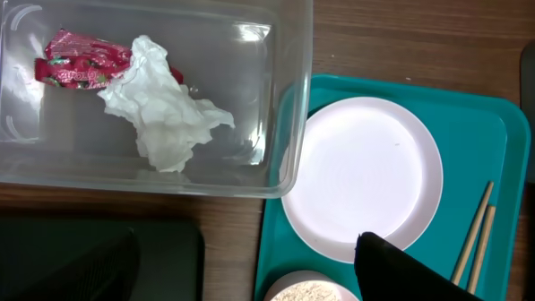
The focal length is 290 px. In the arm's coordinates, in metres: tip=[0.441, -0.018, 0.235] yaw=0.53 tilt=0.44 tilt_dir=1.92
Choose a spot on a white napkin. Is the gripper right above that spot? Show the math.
White napkin: at (173, 120)
Where the gripper would land: (230, 165)
Offset right in the picture: about -0.057 m
Offset up in the picture: about 0.047 m
Picture right, in the arm's axes = (cos(yaw), sin(yaw)) = (cos(0.53), sin(0.53)) = (0.863, 0.506)
Picture up, in the arm's axes = (-sin(yaw), cos(yaw)) = (-0.506, 0.863)
Move = offset right * picture right + offset up * picture up = -0.057 * (0.863, 0.506) + 0.047 * (-0.506, 0.863) = (-0.073, 0.012) m
Goal = tip + move = (0.441, -0.018) + (-0.073, 0.012) = (0.368, -0.006) m
Length of the move = sqrt((-0.073)^2 + 0.012^2) = 0.074 m
Lined up (within 0.02 m)? 0.074 >= 0.02, so no
